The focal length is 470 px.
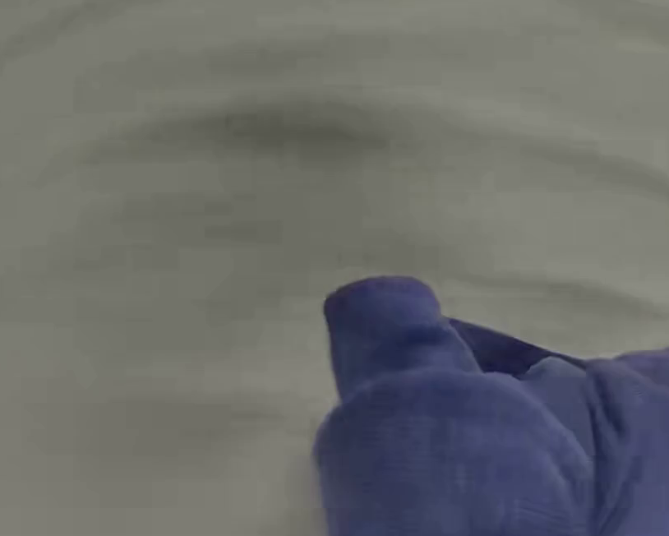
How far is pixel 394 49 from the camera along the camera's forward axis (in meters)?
0.228

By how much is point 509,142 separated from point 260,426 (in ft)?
0.548

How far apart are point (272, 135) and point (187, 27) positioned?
0.095m

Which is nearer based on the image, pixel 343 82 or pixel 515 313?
pixel 515 313

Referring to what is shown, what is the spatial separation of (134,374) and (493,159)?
18.0cm

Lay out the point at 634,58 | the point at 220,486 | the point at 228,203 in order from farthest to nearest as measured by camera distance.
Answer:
1. the point at 634,58
2. the point at 228,203
3. the point at 220,486

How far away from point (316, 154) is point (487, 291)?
9.5 centimetres

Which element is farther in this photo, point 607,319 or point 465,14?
point 465,14

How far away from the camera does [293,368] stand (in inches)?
7.07

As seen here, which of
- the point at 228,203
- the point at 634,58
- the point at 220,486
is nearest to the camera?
the point at 220,486

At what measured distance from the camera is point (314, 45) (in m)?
0.228

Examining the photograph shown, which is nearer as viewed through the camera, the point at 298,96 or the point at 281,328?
the point at 281,328

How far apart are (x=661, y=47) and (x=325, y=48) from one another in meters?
0.219

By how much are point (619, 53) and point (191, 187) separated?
252mm

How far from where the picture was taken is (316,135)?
209 mm

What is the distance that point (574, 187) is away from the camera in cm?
20.2

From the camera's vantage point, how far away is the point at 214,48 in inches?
9.02

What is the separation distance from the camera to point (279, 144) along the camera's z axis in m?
0.208

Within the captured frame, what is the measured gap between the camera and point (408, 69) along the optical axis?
22.3cm

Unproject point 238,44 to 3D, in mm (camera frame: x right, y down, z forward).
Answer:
(-55, -113, 229)

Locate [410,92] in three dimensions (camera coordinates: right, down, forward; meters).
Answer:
(0.032, -0.085, 0.218)

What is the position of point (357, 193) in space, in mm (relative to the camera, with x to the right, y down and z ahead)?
(9, -31, 200)

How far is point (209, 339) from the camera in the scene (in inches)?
7.24
